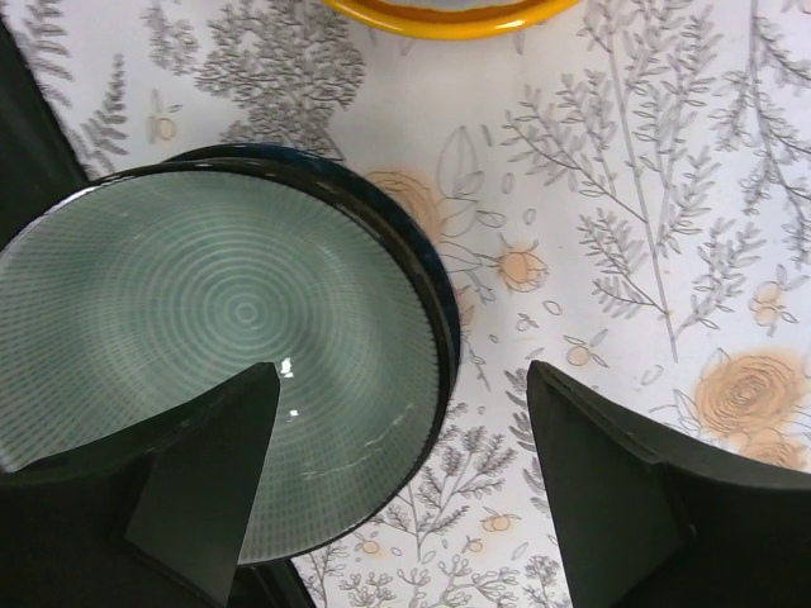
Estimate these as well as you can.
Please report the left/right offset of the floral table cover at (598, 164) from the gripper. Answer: Right: 2.8 inches.
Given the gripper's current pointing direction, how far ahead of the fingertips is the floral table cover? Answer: 3.0 inches.
